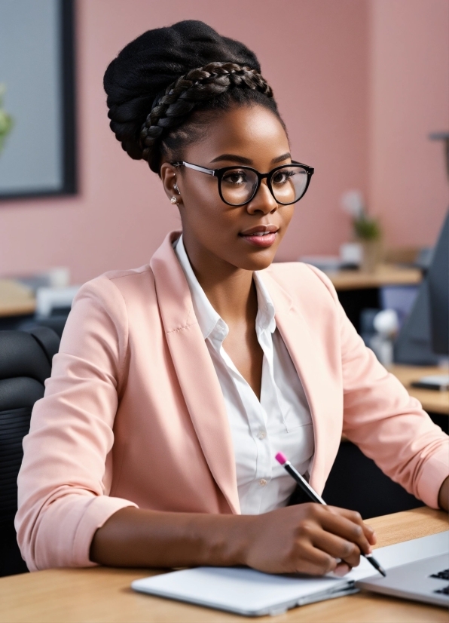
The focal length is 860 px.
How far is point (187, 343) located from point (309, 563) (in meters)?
0.42

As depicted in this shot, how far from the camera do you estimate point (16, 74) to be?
454cm

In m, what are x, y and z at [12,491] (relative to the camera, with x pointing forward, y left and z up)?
(1.36, 0.33, -0.28)

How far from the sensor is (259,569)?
0.92 meters

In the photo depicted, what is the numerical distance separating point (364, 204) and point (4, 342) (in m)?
4.77

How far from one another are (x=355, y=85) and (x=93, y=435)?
506cm

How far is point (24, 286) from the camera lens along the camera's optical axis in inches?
169

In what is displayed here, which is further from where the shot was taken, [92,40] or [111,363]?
[92,40]

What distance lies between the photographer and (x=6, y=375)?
4.54 ft

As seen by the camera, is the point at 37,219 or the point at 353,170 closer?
the point at 37,219

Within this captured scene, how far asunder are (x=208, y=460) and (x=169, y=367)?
0.47 ft

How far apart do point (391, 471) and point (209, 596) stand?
59cm

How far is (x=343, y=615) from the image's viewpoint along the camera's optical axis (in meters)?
0.83

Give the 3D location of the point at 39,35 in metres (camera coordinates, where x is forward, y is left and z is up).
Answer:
(4.56, 0.98, 1.46)

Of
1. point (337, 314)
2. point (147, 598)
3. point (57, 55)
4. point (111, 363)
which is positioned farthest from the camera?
point (57, 55)

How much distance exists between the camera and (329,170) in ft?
18.8

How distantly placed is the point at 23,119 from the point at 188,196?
357 cm

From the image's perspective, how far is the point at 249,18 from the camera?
17.3 feet

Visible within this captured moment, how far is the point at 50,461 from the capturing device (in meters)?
1.06

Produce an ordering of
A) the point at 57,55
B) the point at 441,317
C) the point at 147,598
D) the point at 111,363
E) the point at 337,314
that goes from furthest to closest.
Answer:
1. the point at 57,55
2. the point at 441,317
3. the point at 337,314
4. the point at 111,363
5. the point at 147,598

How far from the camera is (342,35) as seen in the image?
5.66 meters

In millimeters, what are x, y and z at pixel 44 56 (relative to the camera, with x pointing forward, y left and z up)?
(4590, 956, 1353)

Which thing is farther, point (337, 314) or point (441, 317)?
point (441, 317)
